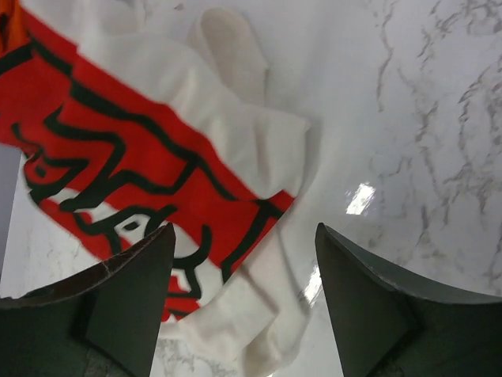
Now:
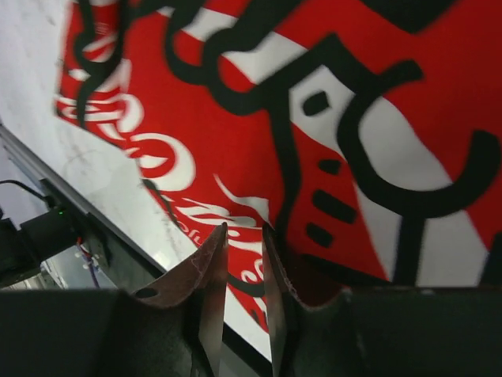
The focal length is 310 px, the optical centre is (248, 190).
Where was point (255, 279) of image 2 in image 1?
out of view
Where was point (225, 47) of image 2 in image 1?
moved
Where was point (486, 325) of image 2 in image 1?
on the gripper
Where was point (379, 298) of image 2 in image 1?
on the gripper
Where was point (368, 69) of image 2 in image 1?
moved
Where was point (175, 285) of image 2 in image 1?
on the gripper
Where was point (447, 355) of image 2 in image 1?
on the gripper
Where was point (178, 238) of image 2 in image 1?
out of view
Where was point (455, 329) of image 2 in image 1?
on the gripper
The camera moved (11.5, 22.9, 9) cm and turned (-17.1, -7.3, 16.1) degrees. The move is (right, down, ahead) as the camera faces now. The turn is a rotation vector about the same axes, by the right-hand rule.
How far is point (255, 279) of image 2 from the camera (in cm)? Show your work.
Same point in image 1: out of view, so can't triangulate
Estimated depth ≈ 17.2 cm
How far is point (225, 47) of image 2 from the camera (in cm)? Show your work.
Same point in image 1: it moved, so can't triangulate
Estimated depth ≈ 10.1 cm
